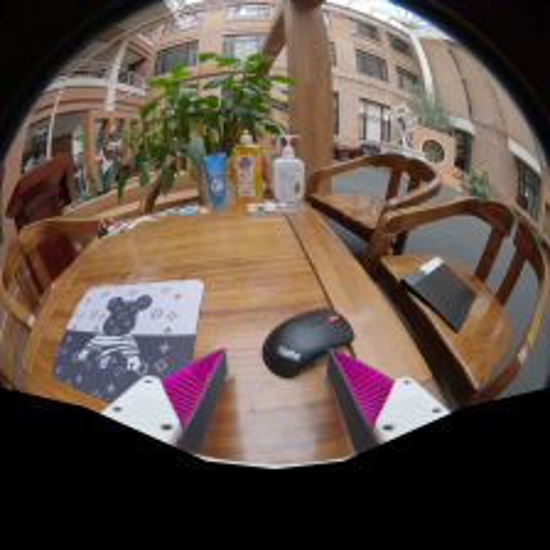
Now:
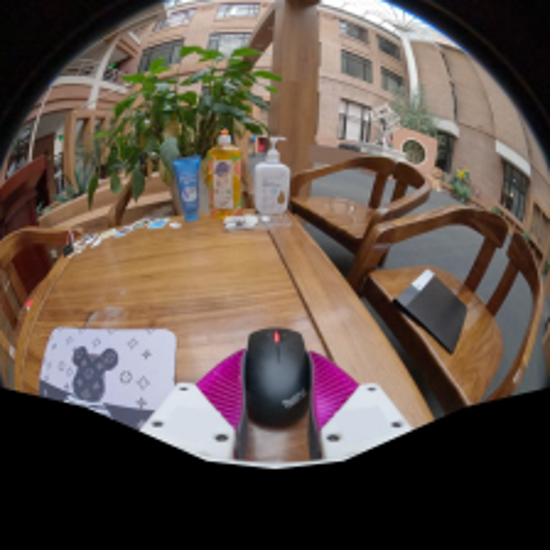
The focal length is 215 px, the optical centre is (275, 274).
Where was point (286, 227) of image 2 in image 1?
[300, 211]
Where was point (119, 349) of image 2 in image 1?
[153, 295]
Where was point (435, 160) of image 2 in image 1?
[455, 160]
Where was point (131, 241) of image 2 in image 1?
[164, 224]
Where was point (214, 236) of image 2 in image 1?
[239, 218]
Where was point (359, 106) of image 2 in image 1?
[378, 106]
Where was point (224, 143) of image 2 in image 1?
[246, 141]
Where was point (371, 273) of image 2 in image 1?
[381, 258]
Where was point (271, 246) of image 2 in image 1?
[286, 225]
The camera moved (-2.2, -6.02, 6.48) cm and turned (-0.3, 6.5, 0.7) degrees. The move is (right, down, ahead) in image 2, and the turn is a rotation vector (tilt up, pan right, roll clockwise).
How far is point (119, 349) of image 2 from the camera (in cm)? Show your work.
In image 1: (153, 295)
Lens distortion: too large to triangulate
Depth ≈ 19.8 cm
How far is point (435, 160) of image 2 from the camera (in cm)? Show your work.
In image 1: (455, 160)
Lens distortion: too large to triangulate
Depth ≈ 506.2 cm
